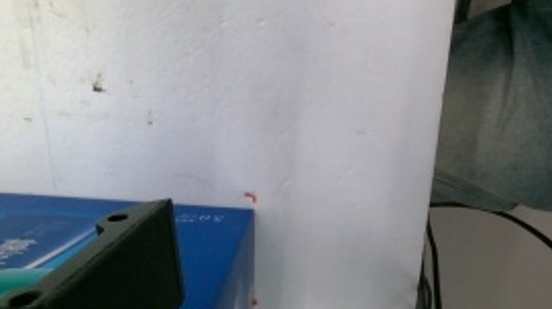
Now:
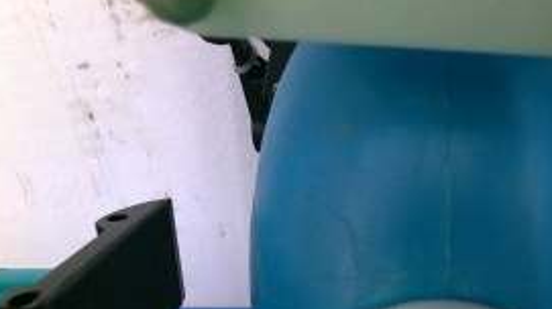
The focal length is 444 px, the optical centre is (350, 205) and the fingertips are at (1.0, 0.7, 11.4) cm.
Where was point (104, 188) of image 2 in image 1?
[34, 60]
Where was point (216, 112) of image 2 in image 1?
[160, 0]
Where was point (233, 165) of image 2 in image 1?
[169, 53]
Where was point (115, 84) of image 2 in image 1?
out of view
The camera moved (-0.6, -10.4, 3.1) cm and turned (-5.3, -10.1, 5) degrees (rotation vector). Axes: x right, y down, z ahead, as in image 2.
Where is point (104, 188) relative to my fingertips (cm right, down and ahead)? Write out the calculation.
In image 1: (34, 60)
Lens distortion: small
Without the rotation = (34, 60) rotated by (5.3, 10.1, -5) degrees = (121, 54)
Shift in y = 54 - 188 = -134 px
Pixels from centre = 54 - 205 = -151 px
Depth = (focal length · move down - pixels from centre · move ahead) / shift = (444 · (-10.4) - (-151) · 3.1) / (-134) = (-4617.6 - (-468.1)) / (-134) = -4149.5 / (-134) = 31.0 cm
Right of the camera = (x - centre x) · depth / focal length = (104 - 350) · 31.0 / 444 = -17.2 cm
Down from the camera = (y - centre y) · depth / focal length = (188 - 205) · 31.0 / 444 = -1.2 cm
Offset = (right, down, depth) - fingertips = (-17.2, -1.2, 31.0) - (1.0, 0.7, 11.4) = (-18.2, -1.9, 19.6) cm
Would the fingertips close on that exact spot? no
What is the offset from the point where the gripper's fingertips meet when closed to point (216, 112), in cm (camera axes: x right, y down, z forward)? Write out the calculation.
In image 1: (160, 0)
Lens distortion: small
Without the rotation = (160, 0) rotated by (5.3, 10.1, -5) degrees = (222, -23)
Shift in y = -23 - 112 = -135 px
Pixels from centre = -23 - 205 = -228 px
Depth = (focal length · move down - pixels from centre · move ahead) / shift = (444 · (-10.4) - (-228) · 3.1) / (-135) = (-4617.6 - (-706.8)) / (-135) = -3910.8 / (-135) = 29.0 cm
Right of the camera = (x - centre x) · depth / focal length = (216 - 350) · 29.0 / 444 = -8.8 cm
Down from the camera = (y - centre y) · depth / focal length = (112 - 205) · 29.0 / 444 = -6.1 cm
Offset = (right, down, depth) - fingertips = (-8.8, -6.1, 29.0) - (1.0, 0.7, 11.4) = (-9.8, -6.8, 17.6) cm
Would the fingertips close on that exact spot? no
